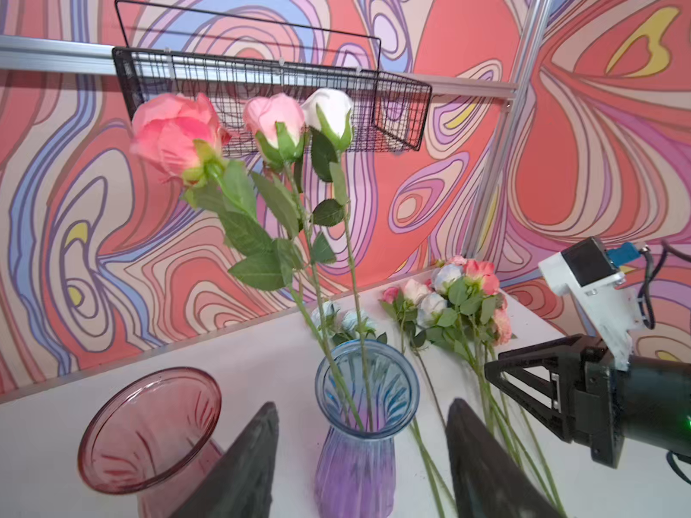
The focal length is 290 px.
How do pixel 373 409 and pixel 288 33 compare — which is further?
pixel 288 33

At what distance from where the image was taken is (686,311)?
1.632 feet

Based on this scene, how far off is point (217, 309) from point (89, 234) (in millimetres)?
243

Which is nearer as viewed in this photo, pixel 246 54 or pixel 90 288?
pixel 246 54

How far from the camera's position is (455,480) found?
8.6cm

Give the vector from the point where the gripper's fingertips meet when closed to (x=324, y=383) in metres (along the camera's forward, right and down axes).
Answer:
(0.190, -0.024, 0.064)

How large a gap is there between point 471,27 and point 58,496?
0.990 meters

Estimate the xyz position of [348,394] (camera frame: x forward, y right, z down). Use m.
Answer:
(0.299, 0.004, 0.130)

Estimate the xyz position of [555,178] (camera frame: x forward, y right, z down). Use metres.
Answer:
(0.658, 0.500, -0.178)

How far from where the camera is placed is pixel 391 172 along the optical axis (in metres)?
0.677

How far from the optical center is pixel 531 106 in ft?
2.221

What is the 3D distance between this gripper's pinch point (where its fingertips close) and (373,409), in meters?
0.249

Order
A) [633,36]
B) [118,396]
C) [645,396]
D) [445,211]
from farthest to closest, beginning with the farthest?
1. [445,211]
2. [633,36]
3. [118,396]
4. [645,396]

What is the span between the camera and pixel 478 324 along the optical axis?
599 mm

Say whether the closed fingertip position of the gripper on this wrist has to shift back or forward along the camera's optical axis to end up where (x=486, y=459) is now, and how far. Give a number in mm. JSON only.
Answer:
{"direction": "back", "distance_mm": 27}

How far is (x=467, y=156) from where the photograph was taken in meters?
0.753

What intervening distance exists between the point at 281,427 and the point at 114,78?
0.528m

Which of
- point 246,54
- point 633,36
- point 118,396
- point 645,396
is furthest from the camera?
point 633,36

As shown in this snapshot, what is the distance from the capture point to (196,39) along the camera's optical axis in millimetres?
426

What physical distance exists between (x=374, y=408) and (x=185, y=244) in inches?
17.16

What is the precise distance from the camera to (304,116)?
29.6cm

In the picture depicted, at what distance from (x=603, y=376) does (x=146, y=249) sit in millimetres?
627

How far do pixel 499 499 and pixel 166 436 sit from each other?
0.329 metres

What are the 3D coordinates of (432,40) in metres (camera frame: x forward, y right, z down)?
(0.572, 0.177, -0.414)

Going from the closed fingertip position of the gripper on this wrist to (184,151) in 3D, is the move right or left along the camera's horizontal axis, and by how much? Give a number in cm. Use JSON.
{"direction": "left", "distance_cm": 13.0}

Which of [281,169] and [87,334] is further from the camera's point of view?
[87,334]

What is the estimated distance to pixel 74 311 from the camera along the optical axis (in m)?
0.515
